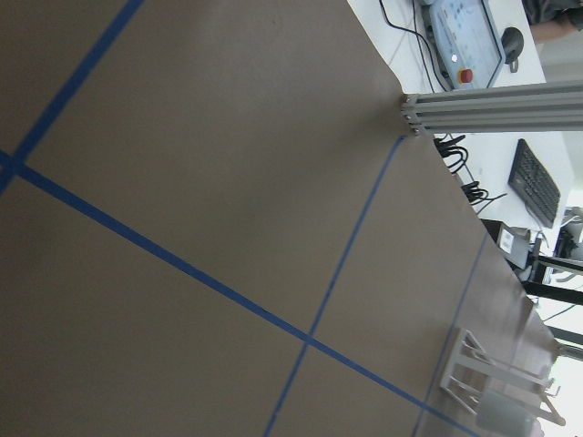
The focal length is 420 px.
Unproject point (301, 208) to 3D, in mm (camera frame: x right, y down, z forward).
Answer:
(12, -15, 542)

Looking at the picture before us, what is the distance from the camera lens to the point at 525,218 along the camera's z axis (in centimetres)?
137.3

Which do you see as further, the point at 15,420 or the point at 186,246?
the point at 186,246

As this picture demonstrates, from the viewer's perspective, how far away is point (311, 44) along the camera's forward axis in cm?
52.0

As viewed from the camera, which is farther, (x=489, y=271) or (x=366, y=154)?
(x=489, y=271)

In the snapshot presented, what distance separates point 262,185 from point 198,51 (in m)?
0.16

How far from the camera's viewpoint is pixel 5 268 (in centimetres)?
33.2

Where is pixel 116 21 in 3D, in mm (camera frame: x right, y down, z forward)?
(-152, -172, 365)

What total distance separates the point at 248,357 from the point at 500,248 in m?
0.83

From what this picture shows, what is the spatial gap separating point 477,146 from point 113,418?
3.313 ft

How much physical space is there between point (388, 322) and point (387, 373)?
0.304 feet

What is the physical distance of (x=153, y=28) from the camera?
0.39 metres

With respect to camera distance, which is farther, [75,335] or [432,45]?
[432,45]

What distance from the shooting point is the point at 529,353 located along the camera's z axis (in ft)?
4.07

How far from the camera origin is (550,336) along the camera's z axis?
1.37 m

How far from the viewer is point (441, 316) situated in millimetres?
836

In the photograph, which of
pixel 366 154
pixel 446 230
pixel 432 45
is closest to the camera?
pixel 366 154

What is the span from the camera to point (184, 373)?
1.491ft

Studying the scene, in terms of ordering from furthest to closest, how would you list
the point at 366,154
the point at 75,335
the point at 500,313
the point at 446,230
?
the point at 500,313, the point at 446,230, the point at 366,154, the point at 75,335

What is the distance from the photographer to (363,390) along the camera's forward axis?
2.242ft

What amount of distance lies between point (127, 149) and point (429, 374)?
0.71 m

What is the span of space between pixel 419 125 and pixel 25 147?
0.54 meters

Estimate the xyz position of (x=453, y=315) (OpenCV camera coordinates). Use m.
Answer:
(0.332, 0.195, 0.873)
